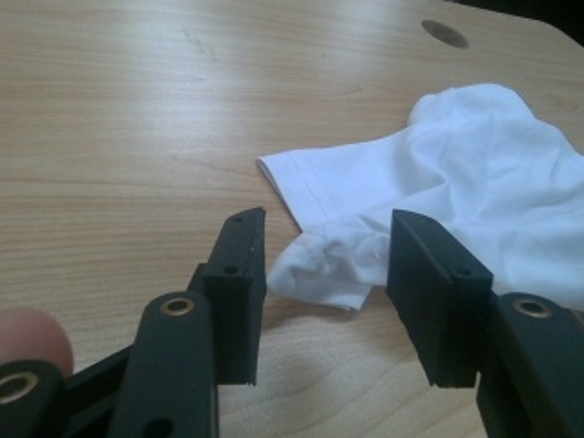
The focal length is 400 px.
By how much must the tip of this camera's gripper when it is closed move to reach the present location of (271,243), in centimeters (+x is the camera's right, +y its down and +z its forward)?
(-1.8, 0.2, 3.3)

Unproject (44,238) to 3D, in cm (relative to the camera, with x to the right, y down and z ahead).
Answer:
(-7.7, 0.6, 12.2)

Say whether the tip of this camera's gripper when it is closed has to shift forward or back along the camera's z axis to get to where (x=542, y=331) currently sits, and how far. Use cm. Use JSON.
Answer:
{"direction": "back", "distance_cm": 5.2}

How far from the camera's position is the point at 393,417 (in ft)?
0.39

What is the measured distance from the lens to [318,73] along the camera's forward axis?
0.24 meters

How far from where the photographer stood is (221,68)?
212mm

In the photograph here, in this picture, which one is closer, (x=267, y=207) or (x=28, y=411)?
(x=28, y=411)

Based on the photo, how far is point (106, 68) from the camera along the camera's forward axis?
184 mm

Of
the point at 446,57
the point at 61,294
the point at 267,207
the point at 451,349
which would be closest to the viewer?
the point at 451,349

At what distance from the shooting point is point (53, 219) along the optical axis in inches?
5.00

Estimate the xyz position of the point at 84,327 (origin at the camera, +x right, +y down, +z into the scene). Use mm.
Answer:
(-57, 30, 109)

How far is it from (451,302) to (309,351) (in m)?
0.06

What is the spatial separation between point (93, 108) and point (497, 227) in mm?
178

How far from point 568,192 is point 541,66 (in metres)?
0.25

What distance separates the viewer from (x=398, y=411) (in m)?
0.12

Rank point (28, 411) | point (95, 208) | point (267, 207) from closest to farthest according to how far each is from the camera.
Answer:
point (28, 411), point (95, 208), point (267, 207)

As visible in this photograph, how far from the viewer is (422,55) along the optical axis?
30.8 centimetres

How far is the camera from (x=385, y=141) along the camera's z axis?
204 mm

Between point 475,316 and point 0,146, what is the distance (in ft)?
0.52

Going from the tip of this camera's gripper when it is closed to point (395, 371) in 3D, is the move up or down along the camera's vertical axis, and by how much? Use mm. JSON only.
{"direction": "down", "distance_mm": 42}

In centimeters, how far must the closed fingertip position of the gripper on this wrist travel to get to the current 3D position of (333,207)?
5.4

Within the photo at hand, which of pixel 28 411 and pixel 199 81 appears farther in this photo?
pixel 199 81

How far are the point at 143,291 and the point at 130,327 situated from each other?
1.2cm

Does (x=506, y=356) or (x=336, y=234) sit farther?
(x=336, y=234)

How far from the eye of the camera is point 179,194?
14.9cm

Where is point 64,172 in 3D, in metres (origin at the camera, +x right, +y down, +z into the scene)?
(-0.080, -0.016, 0.140)
